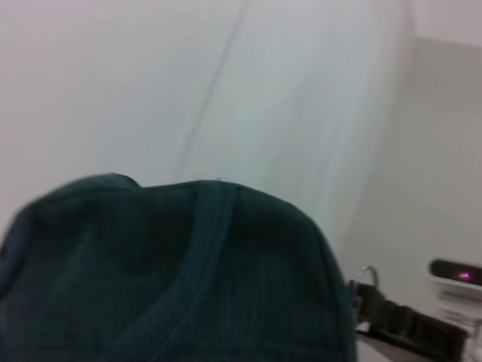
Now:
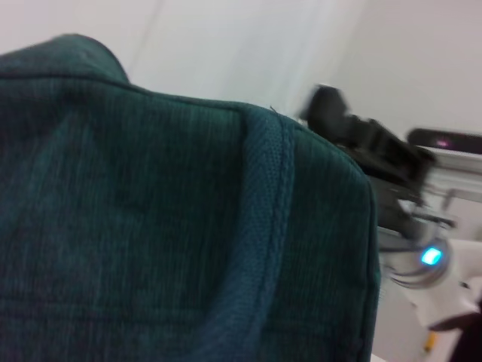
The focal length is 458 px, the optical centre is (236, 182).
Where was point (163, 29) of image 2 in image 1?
[190, 148]
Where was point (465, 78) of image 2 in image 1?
out of view
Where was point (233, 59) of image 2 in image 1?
[254, 169]
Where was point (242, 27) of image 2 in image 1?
[260, 142]
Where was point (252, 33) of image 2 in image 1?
[270, 146]
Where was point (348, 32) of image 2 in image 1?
[365, 139]
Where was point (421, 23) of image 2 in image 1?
[436, 128]
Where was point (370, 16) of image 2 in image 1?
[385, 125]
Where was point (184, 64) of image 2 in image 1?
[209, 176]
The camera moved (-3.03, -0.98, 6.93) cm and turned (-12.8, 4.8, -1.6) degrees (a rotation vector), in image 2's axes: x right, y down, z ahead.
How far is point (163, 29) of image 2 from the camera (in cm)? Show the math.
Same point in image 1: (190, 148)
Lens distortion: small
Without the rotation = (190, 148) rotated by (12.8, -4.8, 1.6) degrees = (150, 38)
Shift in x = 150 − 163 = -13 px
Pixels from centre = 150 − 236 = -86 px
Depth = (focal length × move right − pixels from centre × move ahead) / shift = (458 × (-3.03) − (-86) × 6.93) / (-13) = (-1387.74 − (-595.98)) / (-13) = -791.76 / (-13) = 60.9 cm
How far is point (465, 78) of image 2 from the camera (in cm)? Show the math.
Same point in image 1: out of view, so can't triangulate
Depth ≈ 140.9 cm
